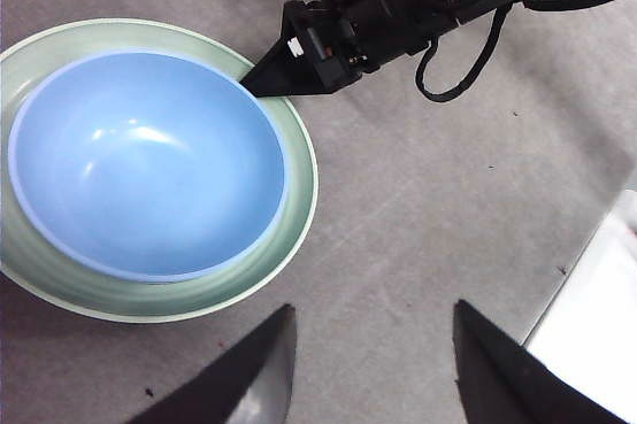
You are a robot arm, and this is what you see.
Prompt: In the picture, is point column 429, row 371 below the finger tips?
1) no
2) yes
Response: 2

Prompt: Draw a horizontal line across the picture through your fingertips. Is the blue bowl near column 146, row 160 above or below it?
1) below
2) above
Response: 2

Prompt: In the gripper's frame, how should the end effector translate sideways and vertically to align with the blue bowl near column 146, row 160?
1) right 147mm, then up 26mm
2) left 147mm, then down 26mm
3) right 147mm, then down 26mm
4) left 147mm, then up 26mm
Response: 2

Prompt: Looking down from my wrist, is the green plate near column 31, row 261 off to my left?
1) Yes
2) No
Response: 1

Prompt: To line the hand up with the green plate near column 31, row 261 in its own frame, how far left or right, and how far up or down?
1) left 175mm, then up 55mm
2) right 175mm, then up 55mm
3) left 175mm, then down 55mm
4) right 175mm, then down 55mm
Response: 3

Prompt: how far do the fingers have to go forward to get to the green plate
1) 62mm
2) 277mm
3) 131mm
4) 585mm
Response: 3

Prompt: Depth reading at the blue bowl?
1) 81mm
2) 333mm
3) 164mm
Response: 2

